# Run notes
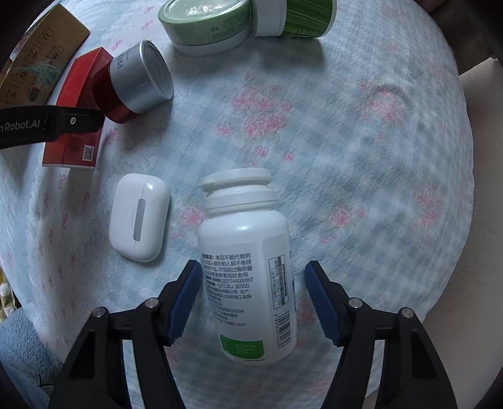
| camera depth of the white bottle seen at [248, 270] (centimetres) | 8.5 |
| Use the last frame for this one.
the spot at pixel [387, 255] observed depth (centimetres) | 12.6 |
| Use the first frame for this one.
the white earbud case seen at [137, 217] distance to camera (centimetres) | 10.9 |
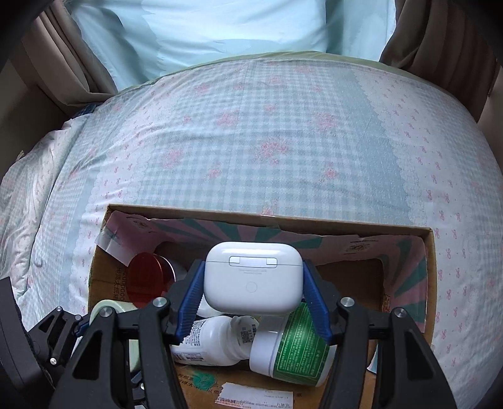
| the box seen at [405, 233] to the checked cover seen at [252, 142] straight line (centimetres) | 24.2 |
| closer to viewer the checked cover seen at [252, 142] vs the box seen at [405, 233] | box |
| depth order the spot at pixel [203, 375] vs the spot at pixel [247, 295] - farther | spot at pixel [203, 375] |
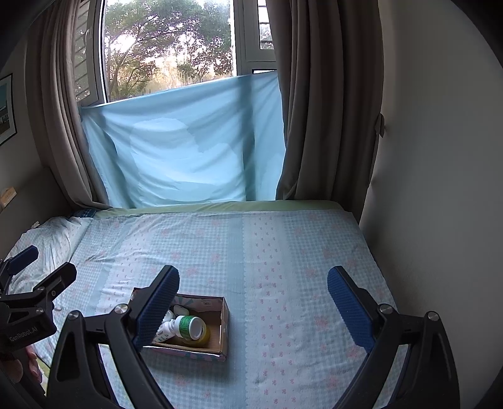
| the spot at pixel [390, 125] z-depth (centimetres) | 62.6 |
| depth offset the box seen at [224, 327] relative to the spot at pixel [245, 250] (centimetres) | -30.3 |
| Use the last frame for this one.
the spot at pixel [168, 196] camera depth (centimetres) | 125.5 |
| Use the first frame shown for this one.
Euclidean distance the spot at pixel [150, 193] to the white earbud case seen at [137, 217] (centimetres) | 1.8 |
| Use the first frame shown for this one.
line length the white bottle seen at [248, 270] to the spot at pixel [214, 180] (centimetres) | 4.6 |
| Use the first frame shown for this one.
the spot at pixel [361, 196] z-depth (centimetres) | 12.2 |
